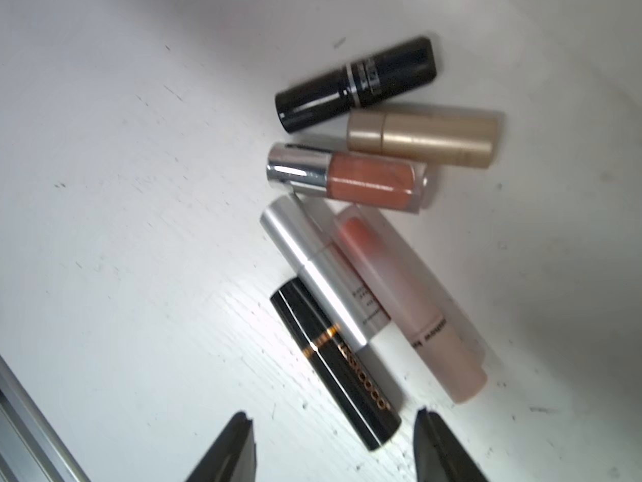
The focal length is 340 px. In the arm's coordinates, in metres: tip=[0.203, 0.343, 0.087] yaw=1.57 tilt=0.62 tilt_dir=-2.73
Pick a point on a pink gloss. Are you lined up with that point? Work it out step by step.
Pink gloss: pixel (402, 297)
Where the gripper would land, going straight down: (372, 366)
Offset right in the image: about 0.016 m
Offset up in the image: about 0.030 m
Image right, in the arm's axes = (cos(yaw), sin(yaw)) = (cos(1.57), sin(1.57)) = (0.001, 1.000)
Image up, in the arm's axes = (-sin(yaw), cos(yaw)) = (-1.000, 0.001)
Move = offset right * image right + offset up * image up = 0.016 * (0.001, 1.000) + 0.030 * (-1.000, 0.001) = (-0.030, 0.016) m
Goal = tip + move = (0.203, 0.343) + (-0.030, 0.016) = (0.173, 0.359) m
Distance to move = sqrt((-0.030)^2 + 0.016^2) = 0.034 m
Lined up (within 0.02 m)? 0.034 >= 0.02, so no
